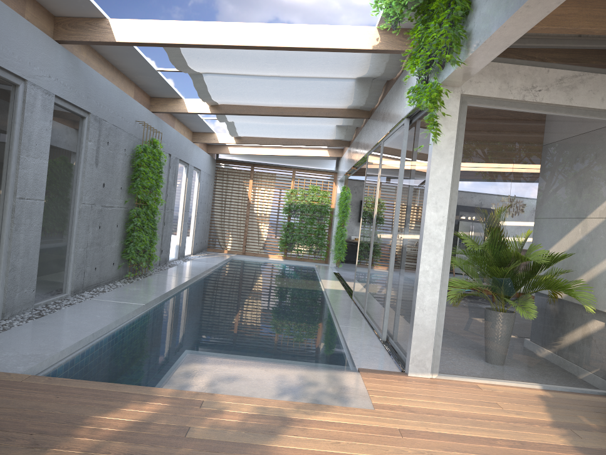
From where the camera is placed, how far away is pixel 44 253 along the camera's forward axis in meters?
6.68

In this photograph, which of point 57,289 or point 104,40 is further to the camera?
point 57,289

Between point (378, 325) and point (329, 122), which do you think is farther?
point (329, 122)

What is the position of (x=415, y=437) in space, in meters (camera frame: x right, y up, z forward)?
(0.73, -1.37, 3.63)

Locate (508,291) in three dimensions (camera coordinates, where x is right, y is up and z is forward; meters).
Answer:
(1.93, -0.60, 5.23)

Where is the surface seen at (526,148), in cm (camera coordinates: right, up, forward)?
(210, 74, 521)

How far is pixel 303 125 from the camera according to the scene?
13.2 m

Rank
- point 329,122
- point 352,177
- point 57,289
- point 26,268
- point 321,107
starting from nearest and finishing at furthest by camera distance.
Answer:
point 26,268 < point 57,289 < point 321,107 < point 329,122 < point 352,177

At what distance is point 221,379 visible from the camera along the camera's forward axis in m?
4.48

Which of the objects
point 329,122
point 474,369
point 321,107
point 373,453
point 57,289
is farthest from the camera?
point 329,122

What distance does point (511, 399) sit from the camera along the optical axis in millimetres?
4751

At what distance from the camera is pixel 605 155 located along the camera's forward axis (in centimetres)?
522

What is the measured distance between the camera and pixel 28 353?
4.67 metres

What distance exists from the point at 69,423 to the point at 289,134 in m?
11.2

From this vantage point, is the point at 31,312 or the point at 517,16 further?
the point at 31,312

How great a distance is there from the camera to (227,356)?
18.2 ft

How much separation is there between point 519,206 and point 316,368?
243cm

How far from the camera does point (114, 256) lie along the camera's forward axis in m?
9.08

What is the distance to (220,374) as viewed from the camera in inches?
181

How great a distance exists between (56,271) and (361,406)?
468cm

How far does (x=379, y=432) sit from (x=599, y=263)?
295cm

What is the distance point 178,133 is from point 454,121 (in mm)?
8745

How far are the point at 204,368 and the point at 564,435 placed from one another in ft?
9.26
